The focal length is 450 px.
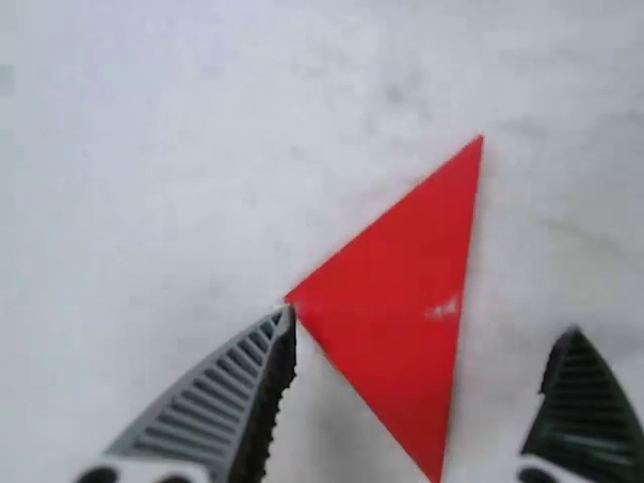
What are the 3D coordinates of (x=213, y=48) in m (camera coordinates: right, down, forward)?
(-0.031, -0.057, 0.133)

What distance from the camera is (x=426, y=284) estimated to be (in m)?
0.12

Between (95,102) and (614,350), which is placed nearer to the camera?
(614,350)

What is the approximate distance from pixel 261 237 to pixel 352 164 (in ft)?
0.12

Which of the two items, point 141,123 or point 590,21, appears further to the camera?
point 141,123

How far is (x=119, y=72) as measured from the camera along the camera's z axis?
0.14m

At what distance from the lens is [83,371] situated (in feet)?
0.53

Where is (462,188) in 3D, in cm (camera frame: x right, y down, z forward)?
(3.6, -1.4, 11.5)

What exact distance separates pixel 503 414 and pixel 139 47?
150 millimetres

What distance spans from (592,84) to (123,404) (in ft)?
0.56

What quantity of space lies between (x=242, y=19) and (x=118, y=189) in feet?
0.21

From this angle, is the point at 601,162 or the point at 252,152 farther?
the point at 252,152

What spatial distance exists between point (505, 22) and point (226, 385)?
0.352ft

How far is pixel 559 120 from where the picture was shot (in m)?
0.11

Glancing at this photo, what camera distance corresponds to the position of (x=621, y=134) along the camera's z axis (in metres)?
0.11

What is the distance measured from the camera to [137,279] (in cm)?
15.0

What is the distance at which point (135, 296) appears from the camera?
151mm

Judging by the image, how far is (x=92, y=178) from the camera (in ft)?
0.49

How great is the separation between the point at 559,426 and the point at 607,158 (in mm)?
65

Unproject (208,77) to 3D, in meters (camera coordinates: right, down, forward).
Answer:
(-0.033, -0.049, 0.134)

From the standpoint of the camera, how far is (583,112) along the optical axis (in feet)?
0.36
